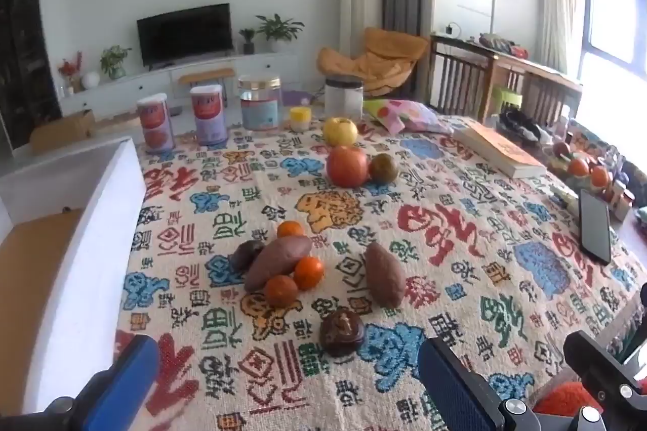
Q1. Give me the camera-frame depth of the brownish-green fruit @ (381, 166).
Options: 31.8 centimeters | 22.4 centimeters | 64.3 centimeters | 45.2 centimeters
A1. 45.2 centimeters

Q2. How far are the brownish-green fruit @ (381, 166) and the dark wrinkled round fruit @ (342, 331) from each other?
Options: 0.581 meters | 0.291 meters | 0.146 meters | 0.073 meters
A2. 0.291 meters

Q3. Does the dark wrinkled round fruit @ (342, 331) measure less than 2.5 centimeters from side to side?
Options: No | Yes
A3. No

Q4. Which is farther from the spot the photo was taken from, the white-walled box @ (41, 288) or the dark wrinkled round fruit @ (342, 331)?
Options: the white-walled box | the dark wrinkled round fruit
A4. the white-walled box

